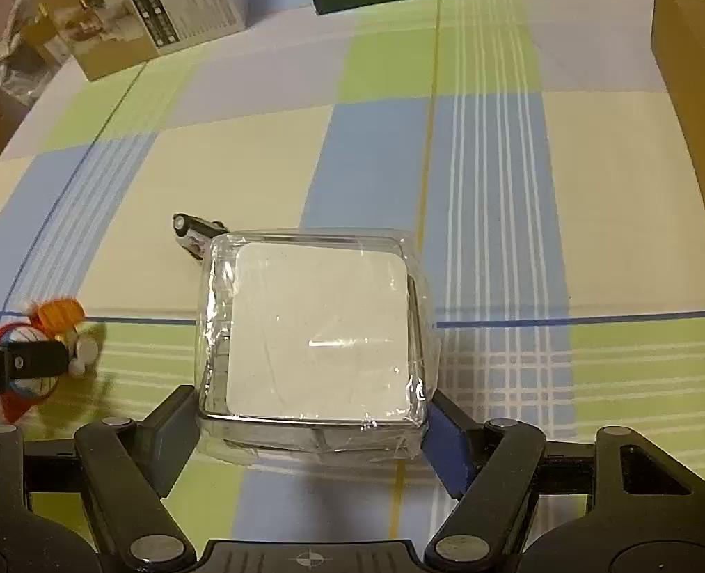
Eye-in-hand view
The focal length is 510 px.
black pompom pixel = can't see any black pompom
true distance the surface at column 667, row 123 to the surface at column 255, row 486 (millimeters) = 324
